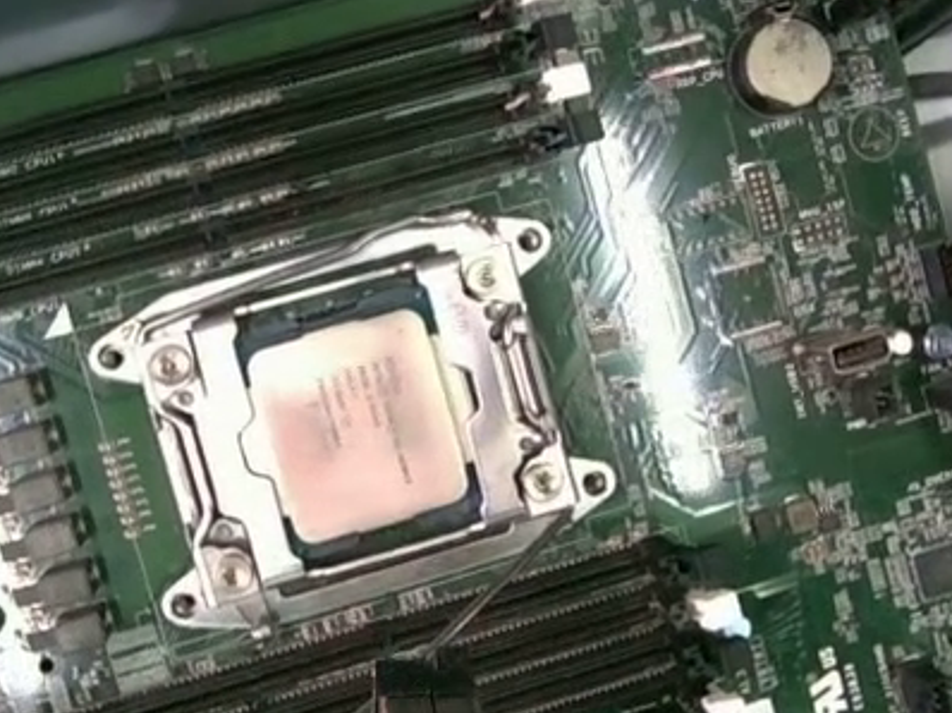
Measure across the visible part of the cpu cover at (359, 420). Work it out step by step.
Actual size ≈ 8.3 cm
Opposite edges: (169, 476), (540, 367)
Apparent size = √((540 - 169)² + (476 - 367)²) = 387 px
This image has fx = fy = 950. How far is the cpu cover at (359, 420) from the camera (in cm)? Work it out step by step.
Distance from the camera = focal length × actual size / apparent size = 950 × 8.3 / 387 = 20.4 cm
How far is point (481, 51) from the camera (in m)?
0.20
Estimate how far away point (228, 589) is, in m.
0.20
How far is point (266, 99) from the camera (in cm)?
20.4
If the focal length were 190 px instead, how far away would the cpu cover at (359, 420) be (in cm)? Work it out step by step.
Distance from the camera = focal length × actual size / apparent size = 190 × 8.3 / 387 = 4.1 cm
